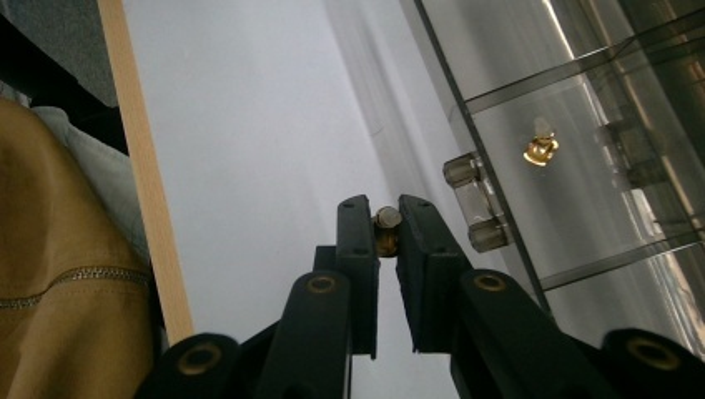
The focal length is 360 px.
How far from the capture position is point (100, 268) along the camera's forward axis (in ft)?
0.701

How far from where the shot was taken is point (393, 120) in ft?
0.603

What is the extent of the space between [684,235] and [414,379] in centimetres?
13.1

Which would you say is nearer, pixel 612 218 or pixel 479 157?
pixel 479 157

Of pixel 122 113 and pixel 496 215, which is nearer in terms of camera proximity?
pixel 496 215

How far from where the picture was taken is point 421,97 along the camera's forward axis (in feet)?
0.603

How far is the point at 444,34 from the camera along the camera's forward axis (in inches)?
7.35

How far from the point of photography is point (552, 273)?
16.7 centimetres

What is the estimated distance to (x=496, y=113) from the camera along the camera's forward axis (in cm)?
17.9

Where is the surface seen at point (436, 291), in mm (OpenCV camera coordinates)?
(16, 18, 69)

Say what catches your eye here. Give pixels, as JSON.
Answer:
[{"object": "small clear handle", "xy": [474, 203]}]

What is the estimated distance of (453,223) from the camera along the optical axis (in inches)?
6.87

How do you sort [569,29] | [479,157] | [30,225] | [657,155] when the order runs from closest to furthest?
[479,157] < [657,155] < [569,29] < [30,225]

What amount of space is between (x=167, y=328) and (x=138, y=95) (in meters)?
0.128

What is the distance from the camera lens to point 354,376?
170mm

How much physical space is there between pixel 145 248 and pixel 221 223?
0.384 feet

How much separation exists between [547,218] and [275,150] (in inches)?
5.44

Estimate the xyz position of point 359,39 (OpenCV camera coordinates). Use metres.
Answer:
(0.004, -0.085, 0.191)
